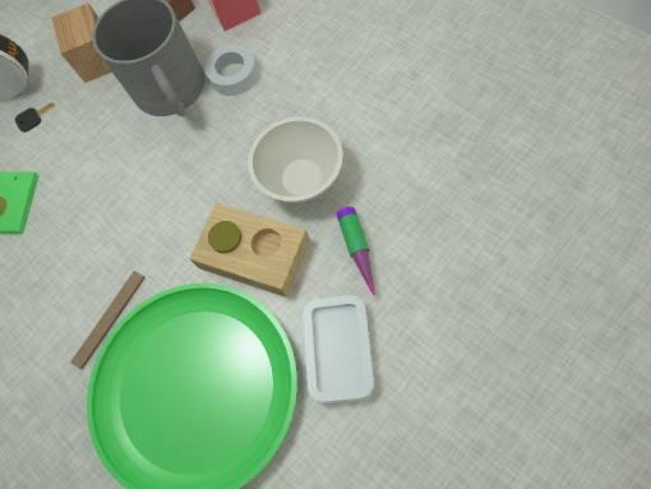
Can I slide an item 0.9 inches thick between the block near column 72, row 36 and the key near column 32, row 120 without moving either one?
yes
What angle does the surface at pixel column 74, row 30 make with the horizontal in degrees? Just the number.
0
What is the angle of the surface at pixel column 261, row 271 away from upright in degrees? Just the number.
90
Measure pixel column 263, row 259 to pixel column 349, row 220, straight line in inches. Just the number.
3.4
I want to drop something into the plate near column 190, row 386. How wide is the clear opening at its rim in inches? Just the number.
6.9
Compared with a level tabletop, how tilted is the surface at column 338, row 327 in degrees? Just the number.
0
